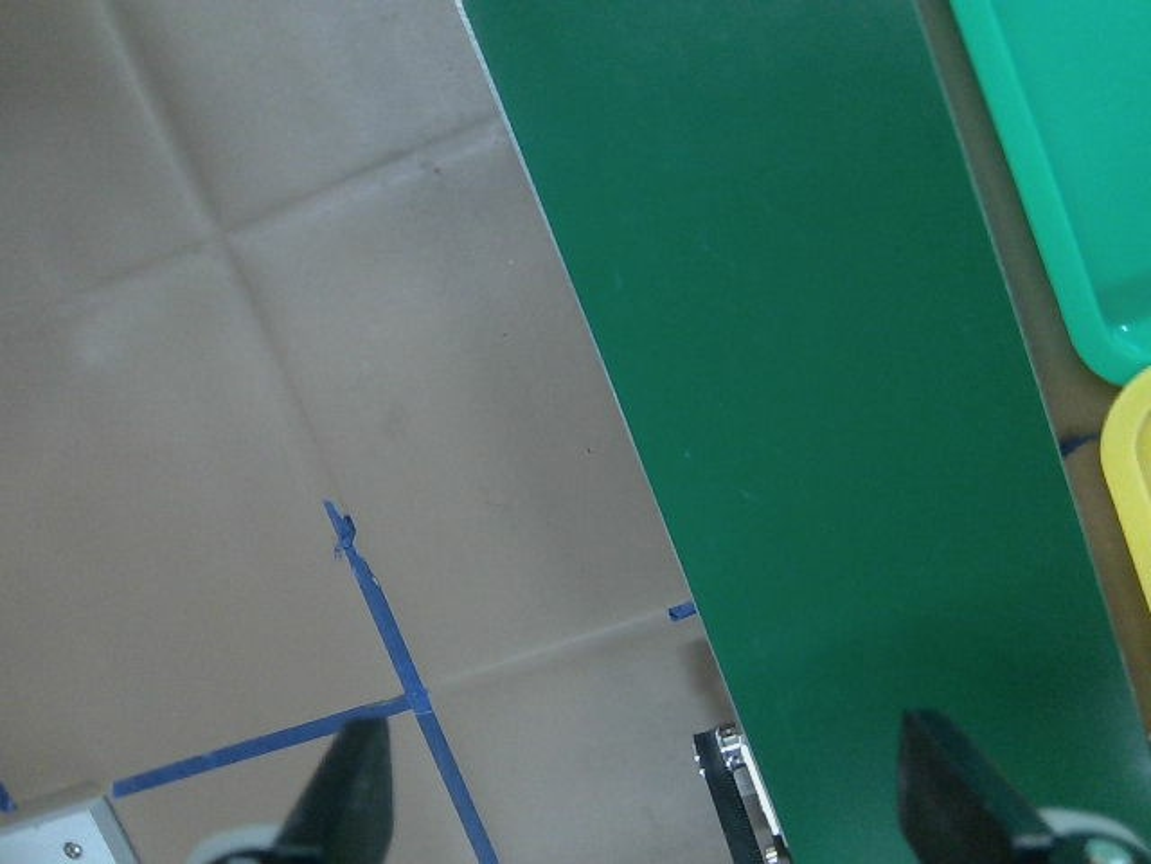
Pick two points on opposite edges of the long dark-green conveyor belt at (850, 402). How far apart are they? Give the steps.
True size: about 14.4 cm
Edge pixels: (648, 470), (1022, 345)
Size in pixels = sqrt((1022 - 648)^2 + (470 - 345)^2) = 394 px
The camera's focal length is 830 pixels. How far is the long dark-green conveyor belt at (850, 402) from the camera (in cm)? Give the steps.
Distance from the camera = focal length * true size / size in pixels = 830 * 14.4 / 394 = 30.3 cm
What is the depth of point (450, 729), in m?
0.430
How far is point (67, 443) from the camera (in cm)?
42.0
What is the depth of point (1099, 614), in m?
0.319
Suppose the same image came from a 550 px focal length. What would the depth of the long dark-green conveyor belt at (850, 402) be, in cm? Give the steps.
Distance from the camera = focal length * true size / size in pixels = 550 * 14.4 / 394 = 20.1 cm
